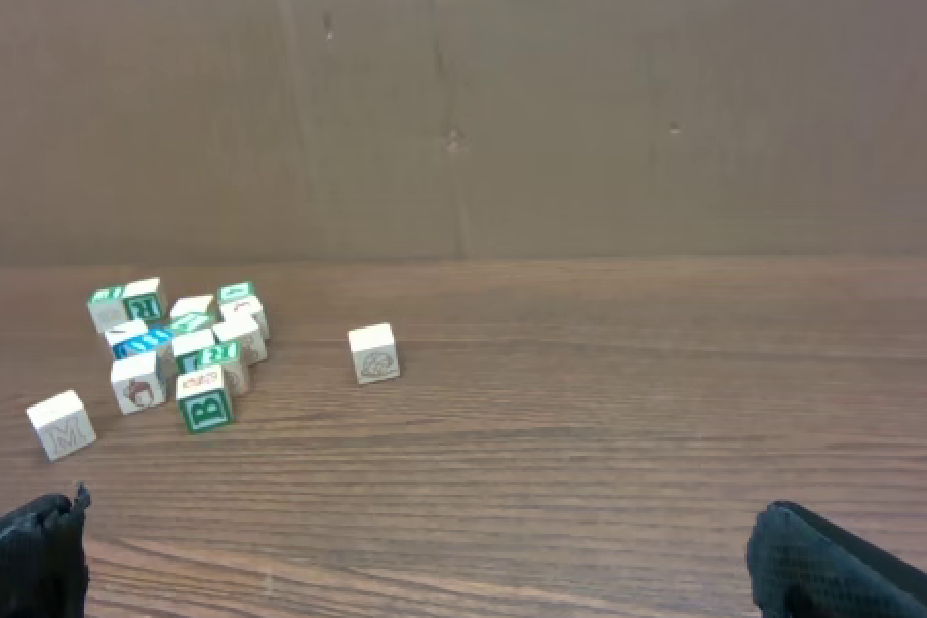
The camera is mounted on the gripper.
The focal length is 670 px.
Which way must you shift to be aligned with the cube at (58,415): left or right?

left

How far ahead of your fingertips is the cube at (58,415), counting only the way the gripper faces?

approx. 11.2 inches

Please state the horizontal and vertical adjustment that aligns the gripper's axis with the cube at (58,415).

left: 9.7 inches, down: 7.2 inches

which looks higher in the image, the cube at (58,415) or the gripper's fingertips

the cube at (58,415)

